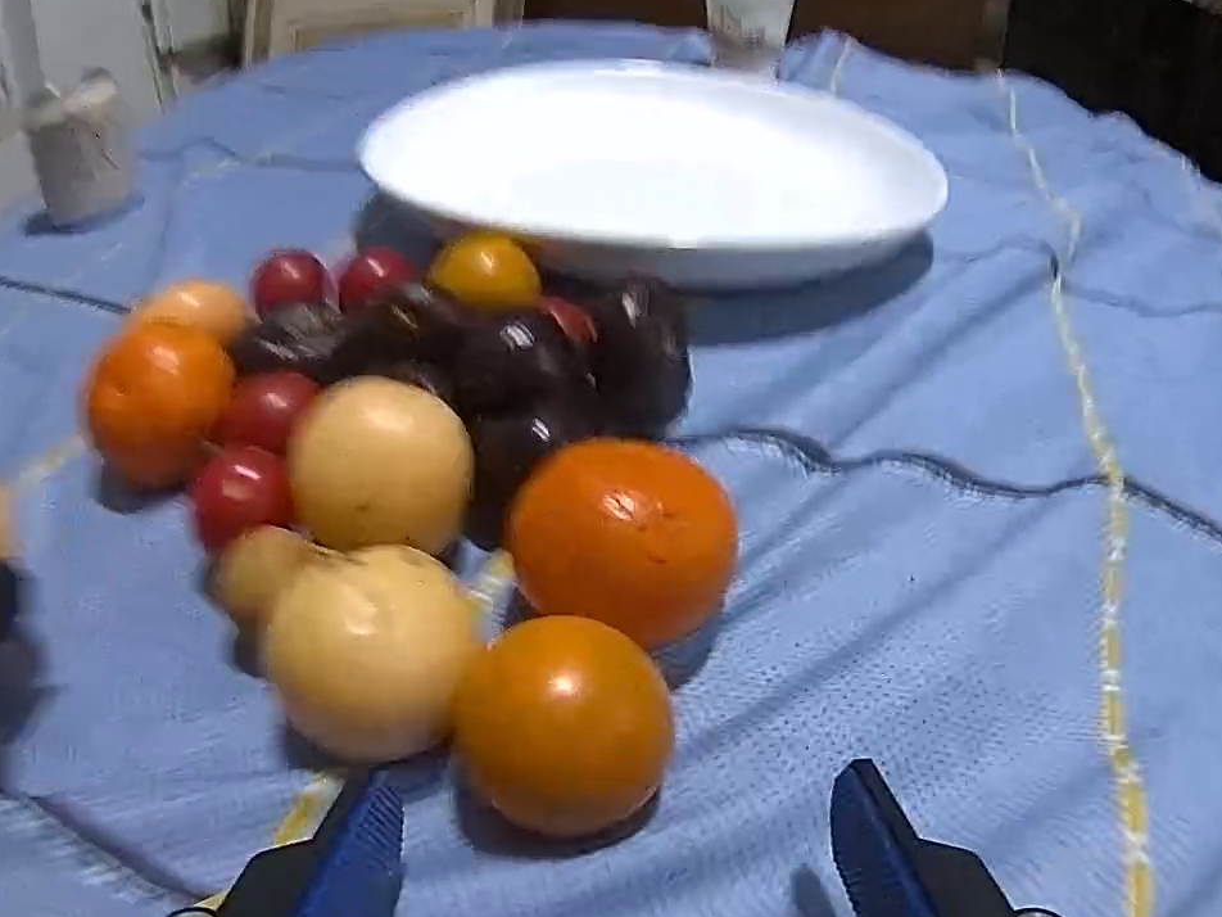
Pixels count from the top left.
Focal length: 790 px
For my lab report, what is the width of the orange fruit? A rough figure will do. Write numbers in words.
four centimetres
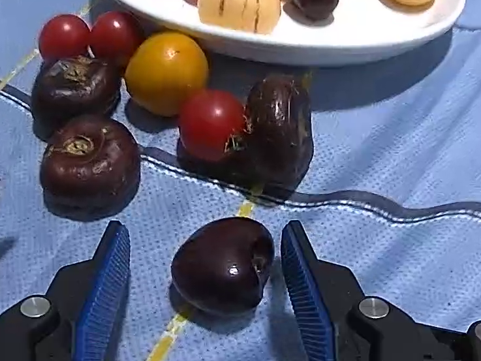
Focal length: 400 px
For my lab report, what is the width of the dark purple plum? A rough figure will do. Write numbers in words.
three centimetres
